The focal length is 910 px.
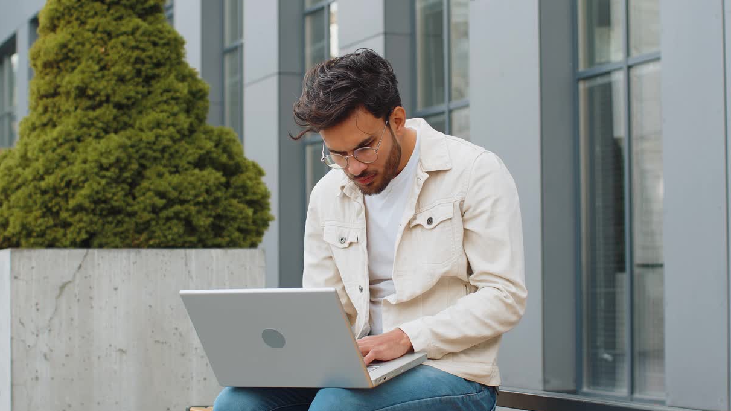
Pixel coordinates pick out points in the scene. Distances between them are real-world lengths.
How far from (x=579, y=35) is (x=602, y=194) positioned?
1236 mm

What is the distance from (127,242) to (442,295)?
8.66 feet

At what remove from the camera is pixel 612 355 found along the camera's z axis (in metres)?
6.70

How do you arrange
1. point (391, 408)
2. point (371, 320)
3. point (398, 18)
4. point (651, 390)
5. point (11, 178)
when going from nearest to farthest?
point (391, 408), point (371, 320), point (11, 178), point (651, 390), point (398, 18)

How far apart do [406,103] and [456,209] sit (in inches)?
228

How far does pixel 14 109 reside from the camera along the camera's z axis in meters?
21.2

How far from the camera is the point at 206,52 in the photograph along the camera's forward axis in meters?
12.3

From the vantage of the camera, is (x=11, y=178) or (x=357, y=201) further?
(x=11, y=178)

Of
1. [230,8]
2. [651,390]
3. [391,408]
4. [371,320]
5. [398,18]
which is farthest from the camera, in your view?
[230,8]

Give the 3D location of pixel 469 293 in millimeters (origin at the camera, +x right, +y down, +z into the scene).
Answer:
(327, 276, 2850)

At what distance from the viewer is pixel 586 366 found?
6.87 m

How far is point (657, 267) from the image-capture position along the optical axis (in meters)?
6.33

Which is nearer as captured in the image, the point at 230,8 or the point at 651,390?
the point at 651,390

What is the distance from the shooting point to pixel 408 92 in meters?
8.52

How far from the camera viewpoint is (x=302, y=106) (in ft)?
9.08

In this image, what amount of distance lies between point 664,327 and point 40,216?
400 cm

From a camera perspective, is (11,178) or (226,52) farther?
(226,52)

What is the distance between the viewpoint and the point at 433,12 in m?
8.47

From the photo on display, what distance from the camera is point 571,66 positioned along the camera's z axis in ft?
22.7

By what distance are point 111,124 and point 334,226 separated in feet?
8.46

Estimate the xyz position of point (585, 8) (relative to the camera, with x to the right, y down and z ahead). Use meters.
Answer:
(1.69, -1.51, 6.94)

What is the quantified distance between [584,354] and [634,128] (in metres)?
1.75

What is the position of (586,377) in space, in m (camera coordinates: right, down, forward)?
(1.68, 1.31, 6.87)
